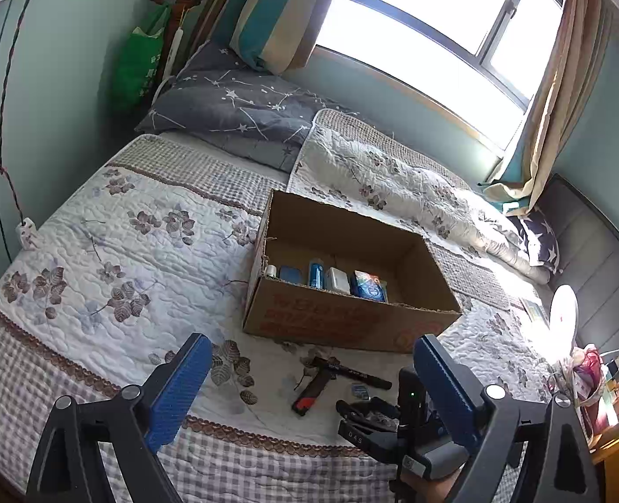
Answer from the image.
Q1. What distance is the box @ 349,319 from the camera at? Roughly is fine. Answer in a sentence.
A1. In camera coordinates, the box @ 349,319 has a depth of 35 centimeters.

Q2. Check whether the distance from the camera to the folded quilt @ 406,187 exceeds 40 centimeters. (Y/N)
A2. Y

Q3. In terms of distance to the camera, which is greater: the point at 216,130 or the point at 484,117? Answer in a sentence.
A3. Of the point at 216,130 and the point at 484,117, the camera is farther from the point at 484,117.

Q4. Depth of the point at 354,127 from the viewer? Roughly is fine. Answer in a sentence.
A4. Seen from the camera, the point at 354,127 lies at a depth of 102 centimeters.

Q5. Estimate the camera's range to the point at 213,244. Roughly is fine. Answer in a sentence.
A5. Relative to the camera, the point at 213,244 sits at a depth of 46 centimeters.

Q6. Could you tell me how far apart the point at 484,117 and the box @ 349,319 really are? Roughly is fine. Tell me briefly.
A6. Straight-line distance, the point at 484,117 to the box @ 349,319: 152 centimeters.

